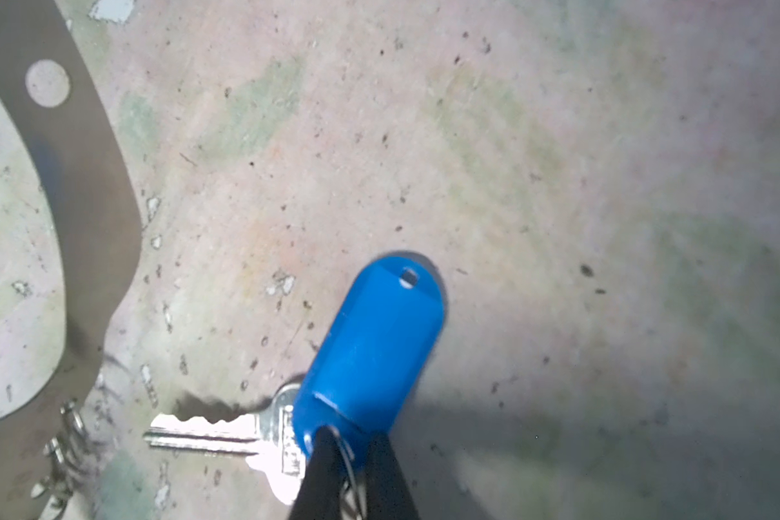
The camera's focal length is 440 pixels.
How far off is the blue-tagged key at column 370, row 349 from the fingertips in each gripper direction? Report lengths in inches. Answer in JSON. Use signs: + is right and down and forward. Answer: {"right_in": 0.2, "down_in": -0.7, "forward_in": 0.4}
